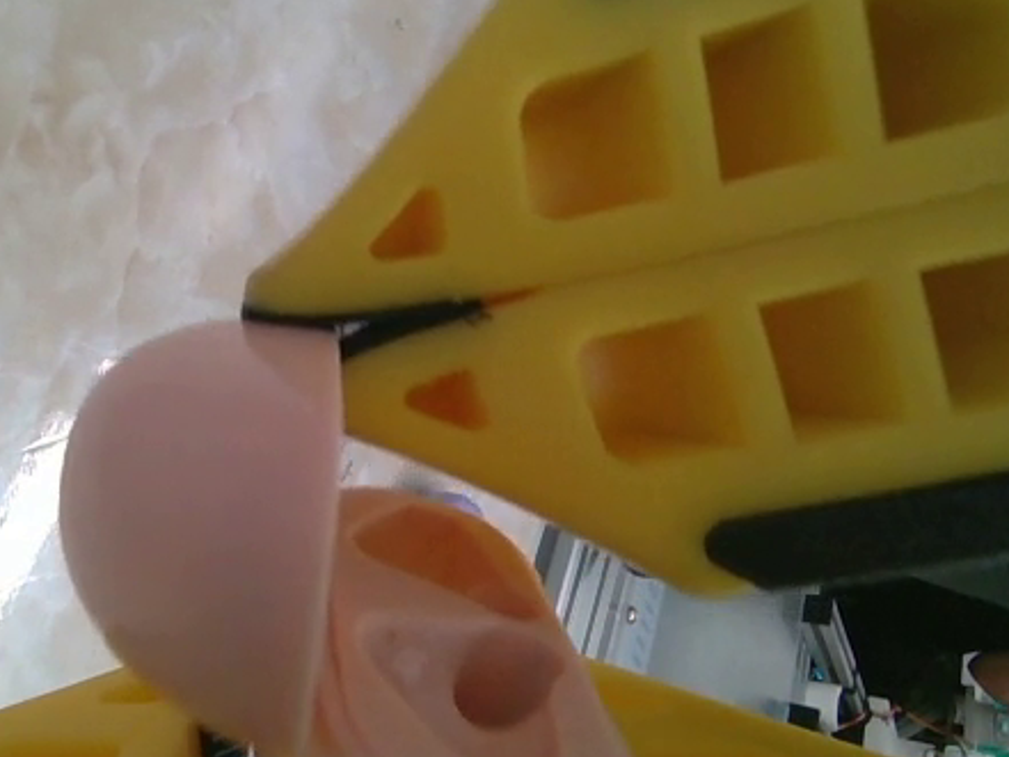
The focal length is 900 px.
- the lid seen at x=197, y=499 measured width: 0.017 meters
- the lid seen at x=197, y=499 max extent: 0.026 meters
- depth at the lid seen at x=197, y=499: 0.054 meters
